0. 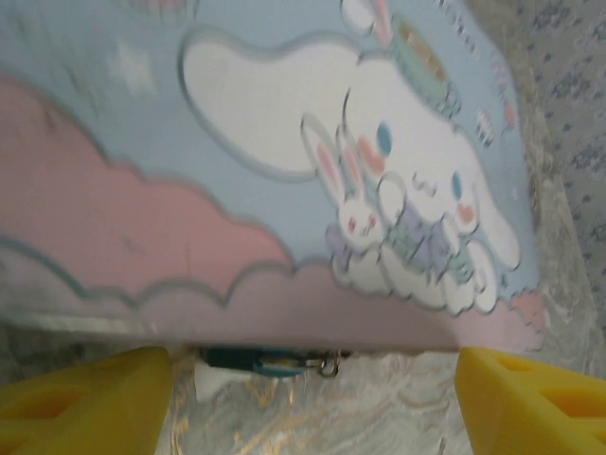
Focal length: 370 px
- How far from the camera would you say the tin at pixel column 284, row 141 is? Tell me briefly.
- Roughly 6.6 cm.
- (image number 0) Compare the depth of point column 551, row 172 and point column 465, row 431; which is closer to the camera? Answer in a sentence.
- Point column 465, row 431 is closest.
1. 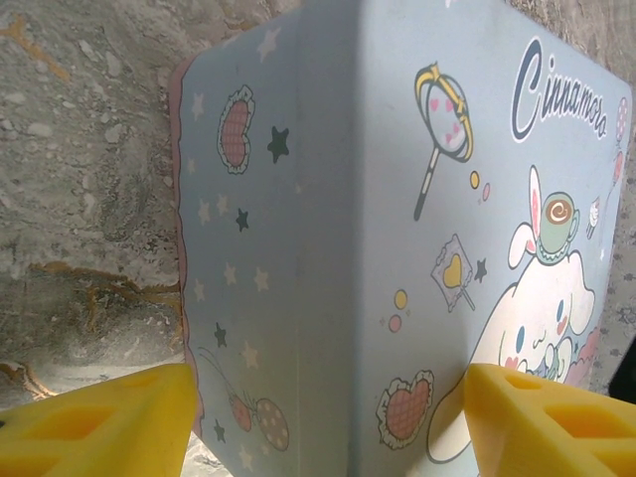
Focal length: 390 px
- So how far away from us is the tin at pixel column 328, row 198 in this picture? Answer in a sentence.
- I'd say 6.1 cm.
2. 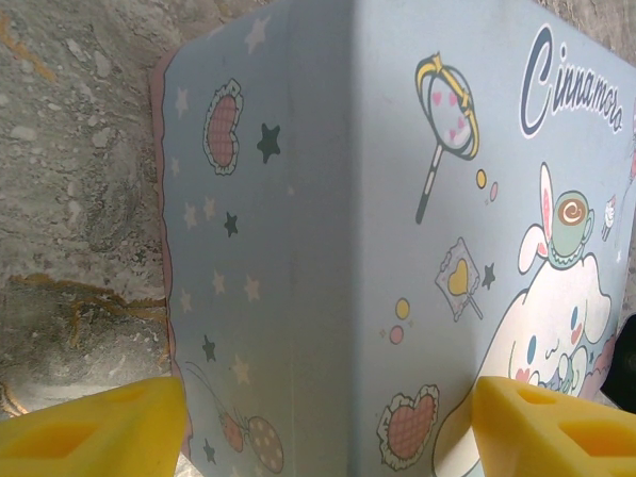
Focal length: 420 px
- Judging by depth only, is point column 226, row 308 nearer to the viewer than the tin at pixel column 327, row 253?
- No
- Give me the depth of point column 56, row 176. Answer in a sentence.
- That's 9.6 cm.
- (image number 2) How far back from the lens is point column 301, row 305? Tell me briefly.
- Maybe 6.8 cm.
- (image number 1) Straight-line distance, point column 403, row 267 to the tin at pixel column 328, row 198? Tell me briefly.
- 1.8 cm
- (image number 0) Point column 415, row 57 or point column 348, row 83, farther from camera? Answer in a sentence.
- Point column 415, row 57 is farther.
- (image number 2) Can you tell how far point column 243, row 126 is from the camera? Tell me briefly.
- Looks like 7.4 cm.
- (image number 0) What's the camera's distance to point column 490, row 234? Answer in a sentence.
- It's 11.6 cm away.
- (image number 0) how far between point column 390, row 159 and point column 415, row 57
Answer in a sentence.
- That's roughly 3.8 cm.
